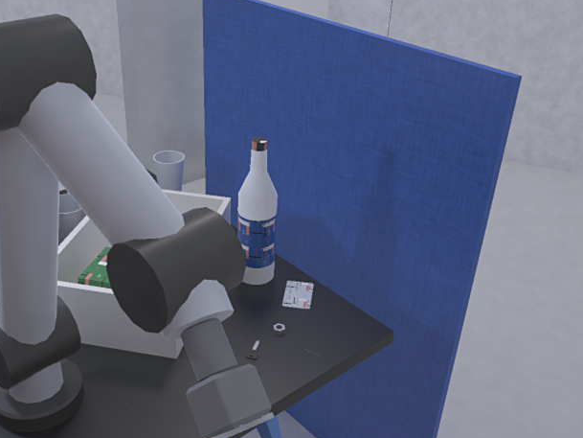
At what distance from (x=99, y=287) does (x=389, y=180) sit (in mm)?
645

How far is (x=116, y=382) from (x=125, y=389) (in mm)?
24

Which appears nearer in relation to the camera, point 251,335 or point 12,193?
point 12,193

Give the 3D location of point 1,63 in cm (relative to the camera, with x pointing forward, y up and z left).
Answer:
(62.4, 14.9, 27.8)

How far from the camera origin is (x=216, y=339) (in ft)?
2.27

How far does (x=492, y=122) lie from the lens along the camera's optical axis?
119.0cm

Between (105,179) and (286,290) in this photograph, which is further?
(286,290)

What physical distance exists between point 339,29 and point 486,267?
1.70 m

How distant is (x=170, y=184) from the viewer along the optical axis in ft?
5.29

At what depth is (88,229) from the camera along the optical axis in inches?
50.76

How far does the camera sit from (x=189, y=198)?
1.40 metres

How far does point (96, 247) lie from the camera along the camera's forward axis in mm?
1337

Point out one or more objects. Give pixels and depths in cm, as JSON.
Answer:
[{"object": "bottle", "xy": [257, 217], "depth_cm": 125.4}, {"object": "card", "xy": [298, 294], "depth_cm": 130.9}]

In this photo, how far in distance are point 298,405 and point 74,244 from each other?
3.265 feet

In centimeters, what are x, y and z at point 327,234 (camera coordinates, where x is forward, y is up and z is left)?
(162.4, -3.8, -9.0)

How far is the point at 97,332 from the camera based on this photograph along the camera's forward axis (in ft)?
3.71

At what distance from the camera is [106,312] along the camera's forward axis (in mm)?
1105
